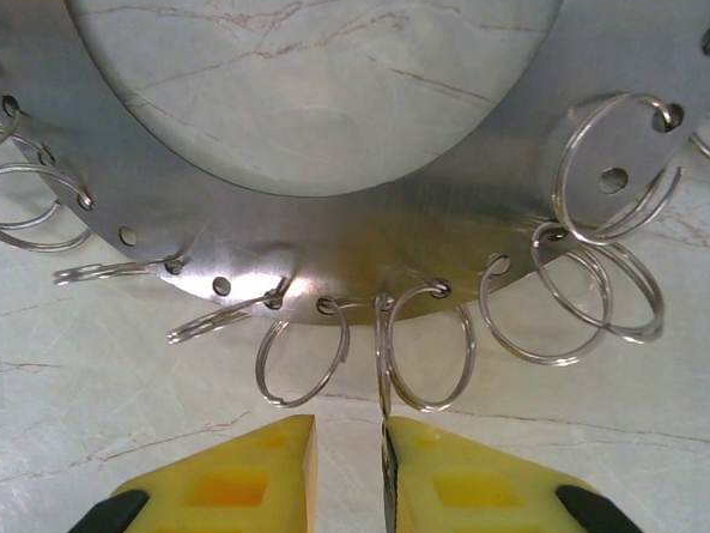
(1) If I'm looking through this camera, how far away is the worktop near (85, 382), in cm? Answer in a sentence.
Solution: Relative to the camera, the worktop near (85, 382) sits at a depth of 12.1 centimeters.
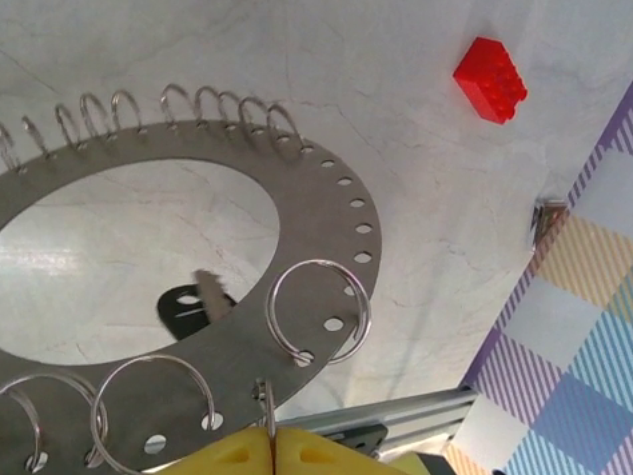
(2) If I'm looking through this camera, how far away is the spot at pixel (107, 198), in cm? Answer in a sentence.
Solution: Relative to the camera, the spot at pixel (107, 198) sits at a depth of 24.3 centimeters.
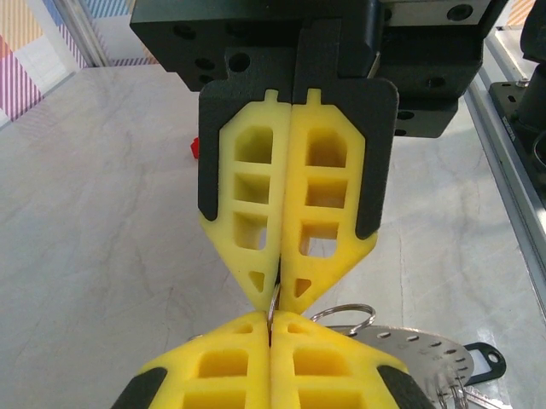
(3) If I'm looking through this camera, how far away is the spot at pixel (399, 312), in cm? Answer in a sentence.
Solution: Relative to the camera, the spot at pixel (399, 312) sits at a depth of 24.4 centimeters.
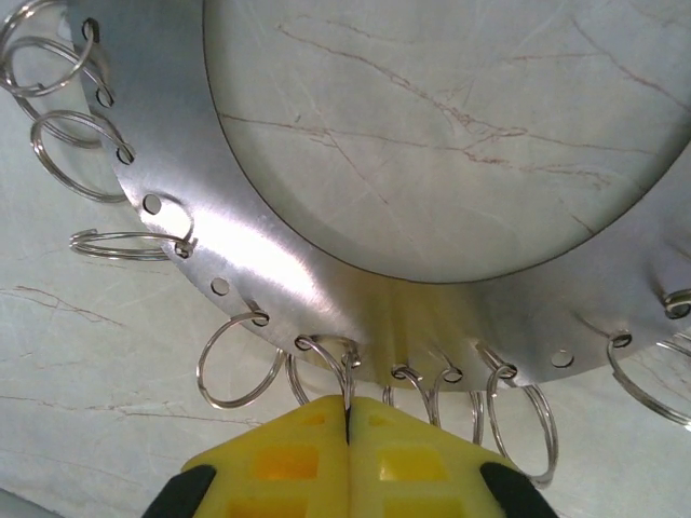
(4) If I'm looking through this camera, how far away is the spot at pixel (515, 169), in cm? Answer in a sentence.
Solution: Relative to the camera, the spot at pixel (515, 169) sits at a depth of 7.9 centimeters.
